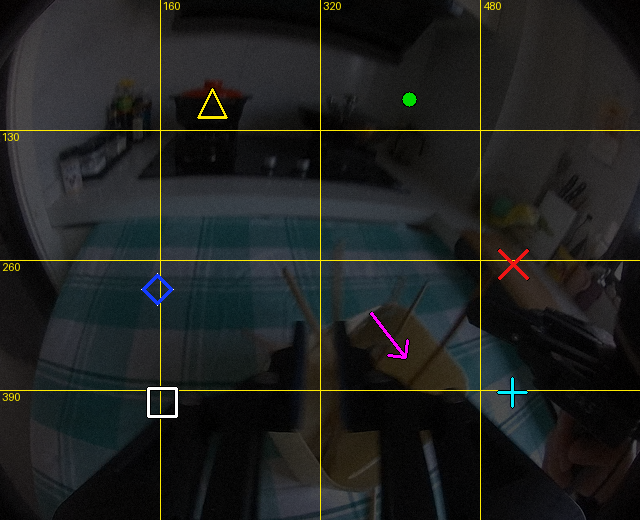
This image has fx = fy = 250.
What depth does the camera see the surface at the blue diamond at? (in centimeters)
Approx. 32.8 cm

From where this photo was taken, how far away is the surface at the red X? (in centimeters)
Approx. 51.6 cm

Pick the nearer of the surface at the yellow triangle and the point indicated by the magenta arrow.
The point indicated by the magenta arrow

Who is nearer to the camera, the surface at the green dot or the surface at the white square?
The surface at the white square

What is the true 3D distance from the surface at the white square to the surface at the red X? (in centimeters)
Approx. 77.3 cm

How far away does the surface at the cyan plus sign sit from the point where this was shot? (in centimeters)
Approx. 31.0 cm

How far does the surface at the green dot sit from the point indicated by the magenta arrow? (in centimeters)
Approx. 117.5 cm

